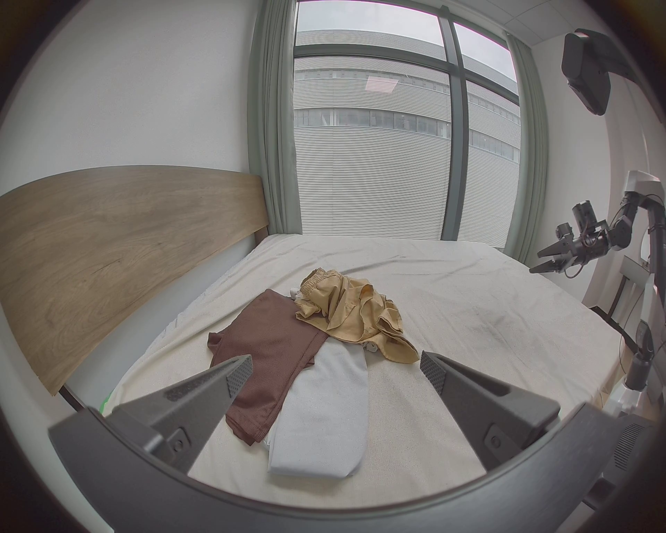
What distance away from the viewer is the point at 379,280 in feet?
2.393

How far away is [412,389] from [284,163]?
139.8 centimetres

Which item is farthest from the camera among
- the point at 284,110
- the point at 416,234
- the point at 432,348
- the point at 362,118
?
the point at 416,234

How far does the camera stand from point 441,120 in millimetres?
1135

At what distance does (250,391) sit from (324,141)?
1.564m

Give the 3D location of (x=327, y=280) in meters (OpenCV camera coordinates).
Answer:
(-0.014, 0.034, 0.463)

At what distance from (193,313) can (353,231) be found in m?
1.276

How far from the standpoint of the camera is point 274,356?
324 millimetres

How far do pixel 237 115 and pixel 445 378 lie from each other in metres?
1.493

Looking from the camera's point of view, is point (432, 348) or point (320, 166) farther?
point (320, 166)

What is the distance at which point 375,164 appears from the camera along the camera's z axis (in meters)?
1.311

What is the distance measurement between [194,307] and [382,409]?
0.631 metres

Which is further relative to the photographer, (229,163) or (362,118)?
(362,118)

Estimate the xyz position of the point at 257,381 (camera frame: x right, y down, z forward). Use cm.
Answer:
(-13.5, 20.7, 27.6)

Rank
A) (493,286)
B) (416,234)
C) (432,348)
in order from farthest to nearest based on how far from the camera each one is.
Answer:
(416,234), (493,286), (432,348)

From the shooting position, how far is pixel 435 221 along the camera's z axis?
4.848ft

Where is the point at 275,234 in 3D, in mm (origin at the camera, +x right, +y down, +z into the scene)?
(-469, -268, 1422)

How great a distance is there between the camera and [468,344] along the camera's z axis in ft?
1.311

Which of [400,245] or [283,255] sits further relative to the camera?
[400,245]

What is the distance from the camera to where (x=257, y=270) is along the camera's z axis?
798 millimetres

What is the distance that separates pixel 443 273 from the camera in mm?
788

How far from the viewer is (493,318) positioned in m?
0.472

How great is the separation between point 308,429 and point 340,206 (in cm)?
143.1
